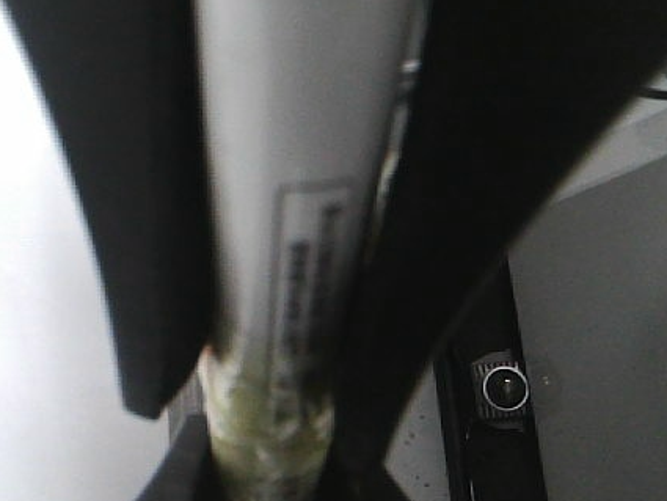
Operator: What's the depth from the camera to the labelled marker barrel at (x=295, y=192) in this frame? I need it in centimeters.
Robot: About 6.2 centimeters
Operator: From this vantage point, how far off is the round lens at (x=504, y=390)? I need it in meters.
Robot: About 0.955 meters
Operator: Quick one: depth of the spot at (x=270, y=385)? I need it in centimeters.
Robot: About 7.8 centimeters
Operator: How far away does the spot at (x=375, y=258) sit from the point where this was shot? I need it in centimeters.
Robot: About 6.9 centimeters
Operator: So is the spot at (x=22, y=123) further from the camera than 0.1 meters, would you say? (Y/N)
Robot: Y
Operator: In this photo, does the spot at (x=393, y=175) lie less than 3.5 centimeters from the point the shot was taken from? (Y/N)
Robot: N
